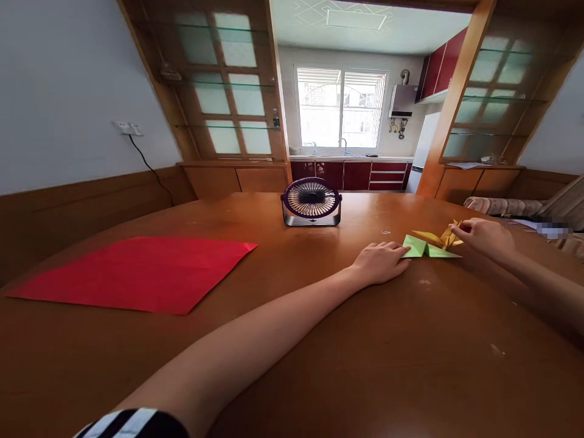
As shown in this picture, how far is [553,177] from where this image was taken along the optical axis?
1.10 meters

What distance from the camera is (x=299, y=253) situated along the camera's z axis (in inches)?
16.64

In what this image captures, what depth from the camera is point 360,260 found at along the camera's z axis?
32.9 cm

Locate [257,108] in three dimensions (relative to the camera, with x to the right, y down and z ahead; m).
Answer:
(-0.267, -1.247, 1.772)

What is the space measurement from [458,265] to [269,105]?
203.5cm

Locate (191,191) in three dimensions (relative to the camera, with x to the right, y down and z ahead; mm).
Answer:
(-884, -336, 2069)

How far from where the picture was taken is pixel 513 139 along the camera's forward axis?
149.5cm

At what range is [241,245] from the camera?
46.8 cm

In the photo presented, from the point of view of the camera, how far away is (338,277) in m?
0.28

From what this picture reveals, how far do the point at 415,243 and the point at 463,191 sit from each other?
1.89 metres

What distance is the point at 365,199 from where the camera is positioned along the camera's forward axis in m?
3.69

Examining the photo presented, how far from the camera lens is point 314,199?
21.32 inches

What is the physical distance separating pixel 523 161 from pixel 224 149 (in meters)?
3.01

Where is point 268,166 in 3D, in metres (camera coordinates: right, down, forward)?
(-0.195, -0.635, 1.886)

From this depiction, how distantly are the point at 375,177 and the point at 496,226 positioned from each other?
329.8 centimetres

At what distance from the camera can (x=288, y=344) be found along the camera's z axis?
21.6 cm

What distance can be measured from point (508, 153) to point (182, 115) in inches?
123.49
